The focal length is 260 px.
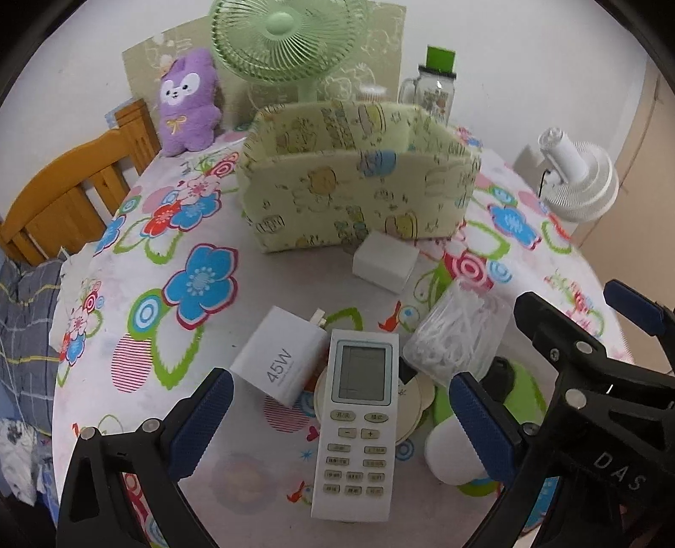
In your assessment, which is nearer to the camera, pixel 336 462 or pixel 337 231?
pixel 336 462

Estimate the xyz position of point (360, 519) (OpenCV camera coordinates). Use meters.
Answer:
(0.012, 0.132, 0.093)

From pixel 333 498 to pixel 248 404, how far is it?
89 mm

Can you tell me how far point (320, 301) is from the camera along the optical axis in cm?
21.2

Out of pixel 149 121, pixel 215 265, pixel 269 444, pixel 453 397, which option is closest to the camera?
pixel 453 397

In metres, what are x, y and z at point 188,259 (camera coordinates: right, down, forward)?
(-0.156, -0.018, 0.243)

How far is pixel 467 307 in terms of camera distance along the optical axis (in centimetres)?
18.1

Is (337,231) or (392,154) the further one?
(337,231)

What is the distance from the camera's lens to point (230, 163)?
1.193 feet

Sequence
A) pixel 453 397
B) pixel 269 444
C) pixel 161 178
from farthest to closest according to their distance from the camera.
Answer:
pixel 161 178 → pixel 269 444 → pixel 453 397

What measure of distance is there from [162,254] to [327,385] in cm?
23.8

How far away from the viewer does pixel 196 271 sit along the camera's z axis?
0.233 meters

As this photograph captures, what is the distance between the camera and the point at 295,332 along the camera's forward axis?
167mm

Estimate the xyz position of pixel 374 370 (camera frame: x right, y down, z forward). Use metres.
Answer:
(0.022, 0.058, 0.149)

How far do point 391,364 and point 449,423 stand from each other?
55 millimetres

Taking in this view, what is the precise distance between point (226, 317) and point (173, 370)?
0.216 ft

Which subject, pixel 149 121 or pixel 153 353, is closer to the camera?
pixel 153 353

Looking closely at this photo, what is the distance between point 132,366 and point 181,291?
0.289ft

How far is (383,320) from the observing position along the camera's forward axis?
20.1 cm

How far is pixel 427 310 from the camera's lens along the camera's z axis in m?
0.207

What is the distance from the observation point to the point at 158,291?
0.219 metres

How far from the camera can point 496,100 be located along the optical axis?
49.0 cm

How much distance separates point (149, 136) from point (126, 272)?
0.395m
